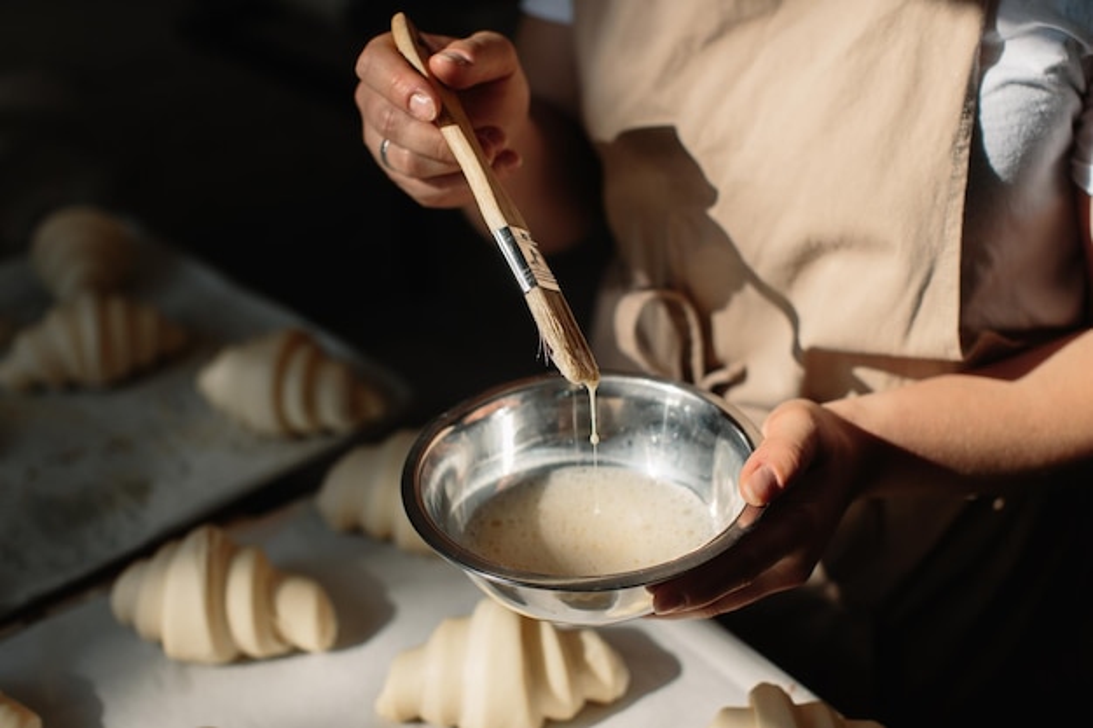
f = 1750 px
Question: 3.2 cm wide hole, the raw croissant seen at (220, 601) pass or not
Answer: No.

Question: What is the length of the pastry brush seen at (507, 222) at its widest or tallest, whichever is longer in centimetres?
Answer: Approximately 20.3 cm.

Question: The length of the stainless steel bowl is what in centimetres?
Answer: Approximately 18.6 cm.

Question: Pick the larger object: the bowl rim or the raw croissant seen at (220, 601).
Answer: The bowl rim.

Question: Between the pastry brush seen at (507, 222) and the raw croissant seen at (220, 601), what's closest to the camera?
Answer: The pastry brush.

